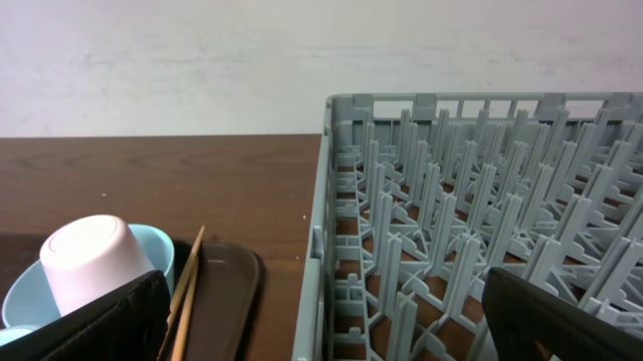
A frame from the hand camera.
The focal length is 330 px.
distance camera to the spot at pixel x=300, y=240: 364 mm
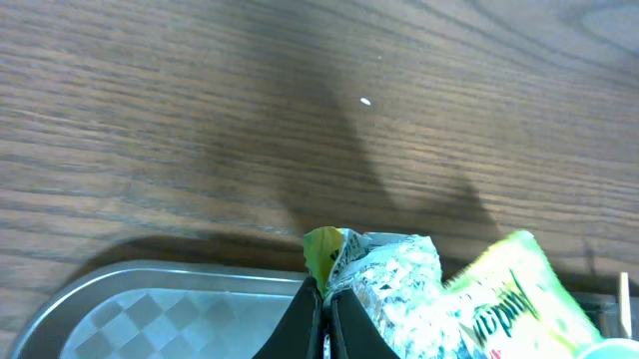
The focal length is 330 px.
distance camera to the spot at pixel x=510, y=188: 227 mm
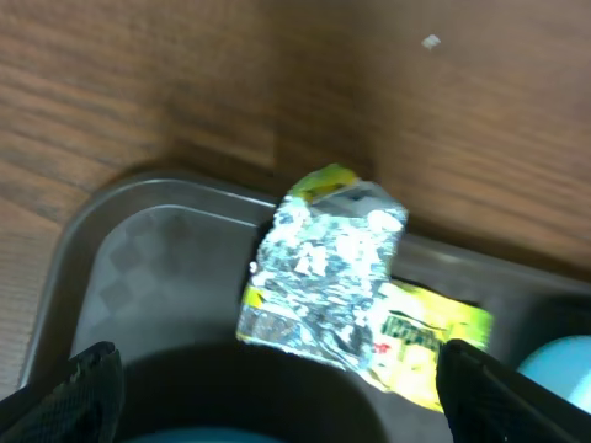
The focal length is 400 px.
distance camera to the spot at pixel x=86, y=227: 170 mm
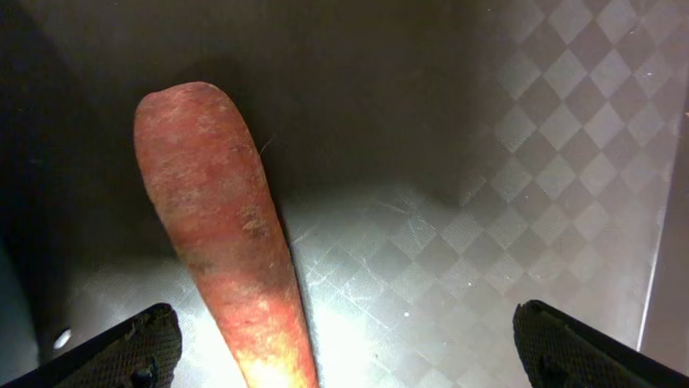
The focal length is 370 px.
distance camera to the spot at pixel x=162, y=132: 80 mm
